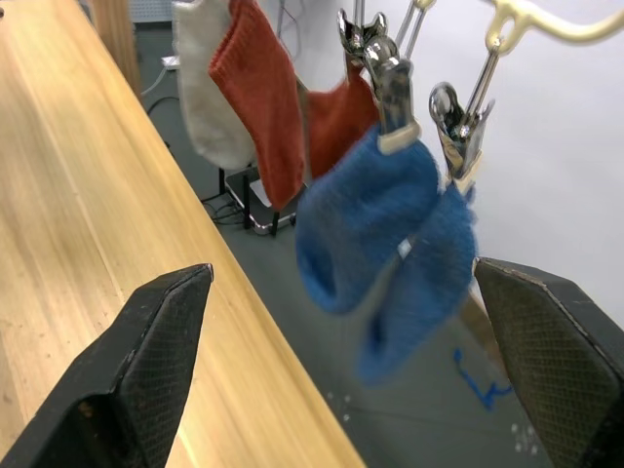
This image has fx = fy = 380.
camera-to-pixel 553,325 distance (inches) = 3
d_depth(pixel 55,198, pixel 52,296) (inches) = 2
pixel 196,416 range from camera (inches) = 10
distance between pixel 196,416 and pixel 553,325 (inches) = 10
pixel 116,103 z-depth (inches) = 18
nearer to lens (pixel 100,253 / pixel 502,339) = pixel 502,339
